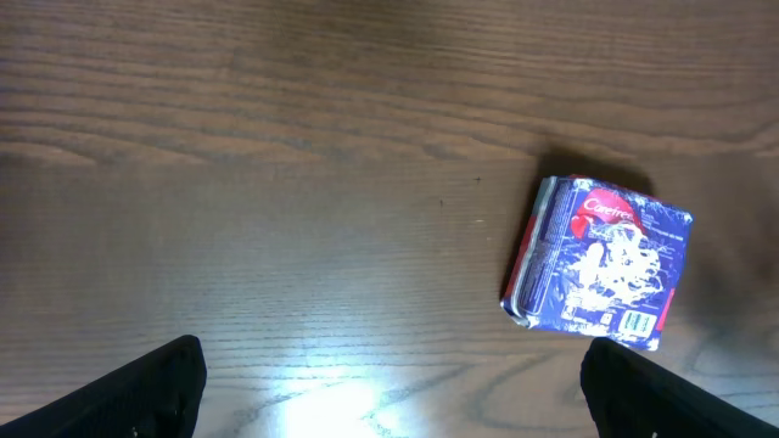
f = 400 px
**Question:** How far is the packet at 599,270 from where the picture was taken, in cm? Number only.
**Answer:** 29.0

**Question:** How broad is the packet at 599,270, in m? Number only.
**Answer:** 0.125

